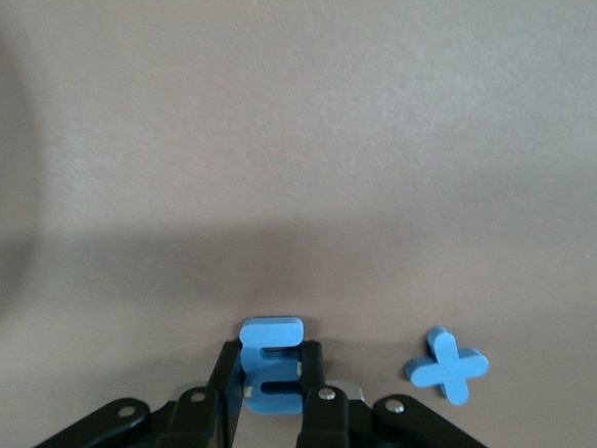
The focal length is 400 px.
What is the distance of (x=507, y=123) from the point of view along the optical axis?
148mm

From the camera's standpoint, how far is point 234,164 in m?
0.15

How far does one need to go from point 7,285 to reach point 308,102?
142mm

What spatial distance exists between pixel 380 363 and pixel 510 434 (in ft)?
0.20

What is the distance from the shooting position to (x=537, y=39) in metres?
0.14

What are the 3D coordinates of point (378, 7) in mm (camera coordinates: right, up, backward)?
(30, 80, -145)

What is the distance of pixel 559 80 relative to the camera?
146 millimetres

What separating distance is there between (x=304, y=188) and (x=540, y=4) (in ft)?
0.36

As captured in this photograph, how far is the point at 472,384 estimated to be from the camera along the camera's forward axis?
159 mm

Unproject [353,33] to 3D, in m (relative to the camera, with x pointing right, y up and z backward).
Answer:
(0.020, 0.071, -0.147)

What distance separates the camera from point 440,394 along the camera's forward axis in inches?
6.29

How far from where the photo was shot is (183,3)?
0.15 meters

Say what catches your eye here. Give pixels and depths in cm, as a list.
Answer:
- blue X-shaped letter [447,365]: 15.1 cm

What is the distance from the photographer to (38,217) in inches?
6.15

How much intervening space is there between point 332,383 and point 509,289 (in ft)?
0.26
